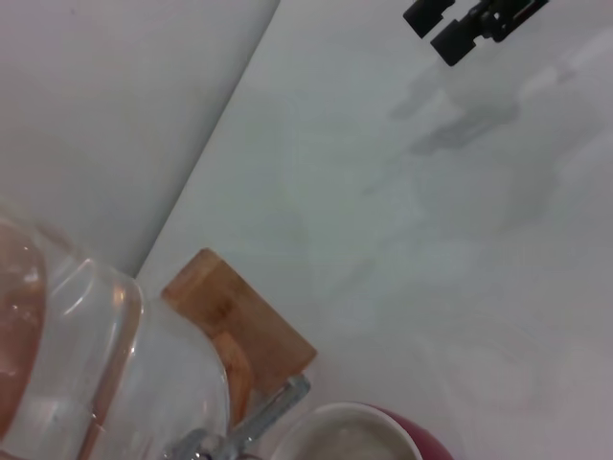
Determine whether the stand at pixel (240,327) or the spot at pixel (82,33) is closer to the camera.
The stand at pixel (240,327)
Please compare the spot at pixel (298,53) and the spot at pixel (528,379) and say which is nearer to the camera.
The spot at pixel (528,379)
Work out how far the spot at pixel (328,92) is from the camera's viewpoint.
49.6 cm
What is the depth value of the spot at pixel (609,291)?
33.1 cm
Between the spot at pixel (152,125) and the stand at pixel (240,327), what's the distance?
25.8 cm
